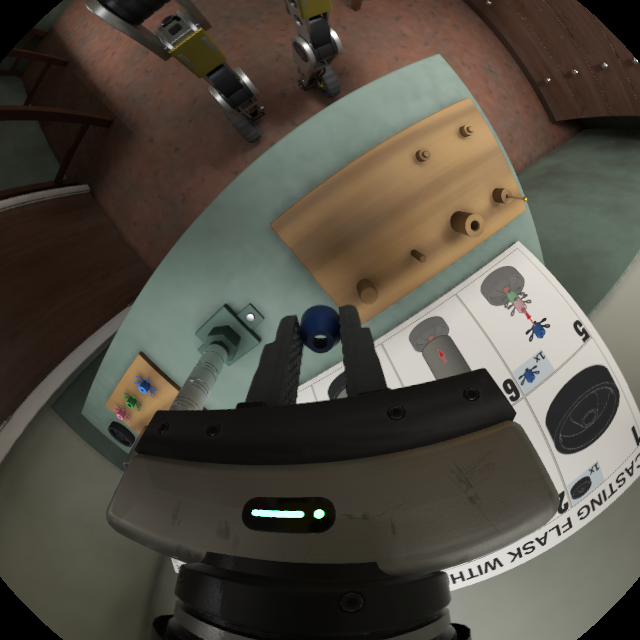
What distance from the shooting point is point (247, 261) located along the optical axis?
24.0cm

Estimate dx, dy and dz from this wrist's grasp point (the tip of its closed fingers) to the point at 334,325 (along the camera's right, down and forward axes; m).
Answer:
(0.008, 0.000, -0.016)

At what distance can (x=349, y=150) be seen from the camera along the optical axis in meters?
0.189

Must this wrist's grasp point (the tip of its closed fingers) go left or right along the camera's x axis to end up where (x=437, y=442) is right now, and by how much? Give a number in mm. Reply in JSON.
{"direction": "right", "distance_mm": 26}

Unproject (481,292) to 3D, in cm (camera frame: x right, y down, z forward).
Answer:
(17.3, -2.9, 22.5)

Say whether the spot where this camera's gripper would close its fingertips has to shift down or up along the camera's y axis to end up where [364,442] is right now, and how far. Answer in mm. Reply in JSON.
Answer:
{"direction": "down", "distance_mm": 25}

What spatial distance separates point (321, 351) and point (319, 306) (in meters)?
0.027

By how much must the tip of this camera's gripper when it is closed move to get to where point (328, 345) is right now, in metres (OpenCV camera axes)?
(0.004, 0.011, -0.016)

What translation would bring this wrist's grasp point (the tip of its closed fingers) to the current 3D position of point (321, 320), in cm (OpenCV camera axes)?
(0.0, -0.2, -1.7)

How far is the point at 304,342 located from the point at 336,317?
0.077 feet

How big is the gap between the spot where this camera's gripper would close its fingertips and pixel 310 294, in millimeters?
109

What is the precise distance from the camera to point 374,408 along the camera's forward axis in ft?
0.193

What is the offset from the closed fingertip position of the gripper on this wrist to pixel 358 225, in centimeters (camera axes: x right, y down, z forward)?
(3.5, -8.9, 6.1)

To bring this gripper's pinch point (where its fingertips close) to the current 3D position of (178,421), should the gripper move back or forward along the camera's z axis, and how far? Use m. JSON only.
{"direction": "back", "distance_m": 0.087}

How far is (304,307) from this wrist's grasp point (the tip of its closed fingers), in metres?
0.114

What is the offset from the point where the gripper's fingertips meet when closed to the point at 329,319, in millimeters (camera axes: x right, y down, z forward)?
(5, -3, -16)

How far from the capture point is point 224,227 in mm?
223

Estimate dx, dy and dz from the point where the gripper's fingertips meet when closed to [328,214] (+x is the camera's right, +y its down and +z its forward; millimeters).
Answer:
(7, -98, 57)

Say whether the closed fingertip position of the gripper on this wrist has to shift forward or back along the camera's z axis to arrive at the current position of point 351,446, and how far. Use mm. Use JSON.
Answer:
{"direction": "back", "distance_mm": 102}

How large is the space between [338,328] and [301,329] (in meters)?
0.021
